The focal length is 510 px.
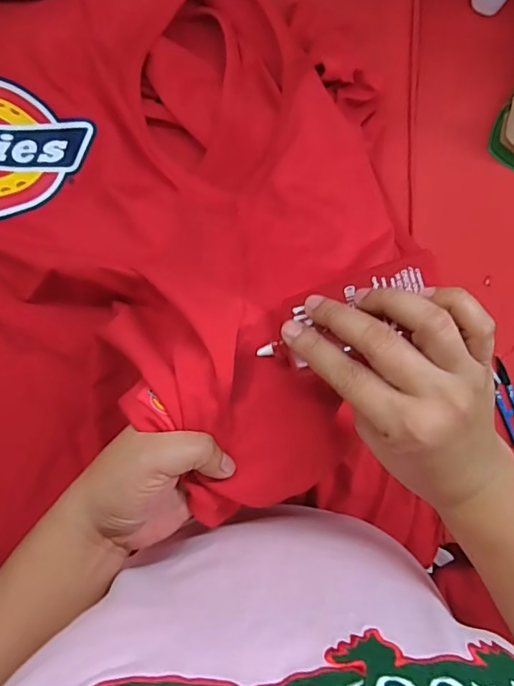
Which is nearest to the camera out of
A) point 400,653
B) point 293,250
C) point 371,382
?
point 400,653

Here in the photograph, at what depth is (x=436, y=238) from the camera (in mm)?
579

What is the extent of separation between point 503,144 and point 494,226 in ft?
0.293

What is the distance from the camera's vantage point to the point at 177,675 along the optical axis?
0.218 m

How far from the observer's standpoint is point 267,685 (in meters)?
0.220

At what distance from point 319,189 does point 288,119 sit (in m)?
0.076

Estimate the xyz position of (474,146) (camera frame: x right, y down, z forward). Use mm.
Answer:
(254, -228, 591)

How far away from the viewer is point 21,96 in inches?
19.39

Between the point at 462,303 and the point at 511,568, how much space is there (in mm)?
169

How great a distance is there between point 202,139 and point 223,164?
0.124ft

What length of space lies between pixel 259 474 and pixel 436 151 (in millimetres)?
444

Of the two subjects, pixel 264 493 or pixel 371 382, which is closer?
pixel 371 382

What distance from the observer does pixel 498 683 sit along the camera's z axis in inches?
8.72

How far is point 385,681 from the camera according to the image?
21.7 cm

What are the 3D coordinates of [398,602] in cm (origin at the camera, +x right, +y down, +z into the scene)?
(7.9, 14.5, 27.9)

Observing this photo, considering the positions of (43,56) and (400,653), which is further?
(43,56)

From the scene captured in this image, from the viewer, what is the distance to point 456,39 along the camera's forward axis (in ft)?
1.965

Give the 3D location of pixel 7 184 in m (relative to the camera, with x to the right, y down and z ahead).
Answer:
(-0.234, -0.148, 0.494)

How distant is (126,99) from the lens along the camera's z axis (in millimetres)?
511

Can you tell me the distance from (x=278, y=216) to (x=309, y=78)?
0.134 m

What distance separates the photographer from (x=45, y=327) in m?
0.519

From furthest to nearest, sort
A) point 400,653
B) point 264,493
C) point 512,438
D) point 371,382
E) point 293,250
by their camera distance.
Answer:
point 512,438 → point 293,250 → point 264,493 → point 371,382 → point 400,653

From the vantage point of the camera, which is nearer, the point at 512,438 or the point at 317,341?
the point at 317,341
